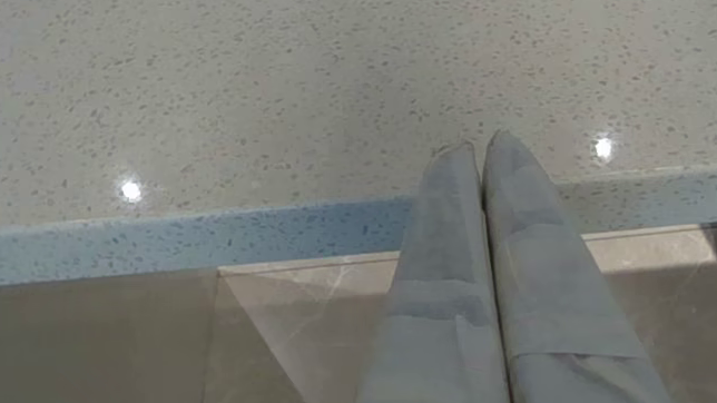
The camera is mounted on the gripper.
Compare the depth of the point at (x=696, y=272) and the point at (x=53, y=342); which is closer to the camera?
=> the point at (x=53, y=342)
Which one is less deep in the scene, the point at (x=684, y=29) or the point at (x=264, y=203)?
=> the point at (x=264, y=203)
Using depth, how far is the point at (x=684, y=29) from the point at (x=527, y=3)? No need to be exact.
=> 9 centimetres
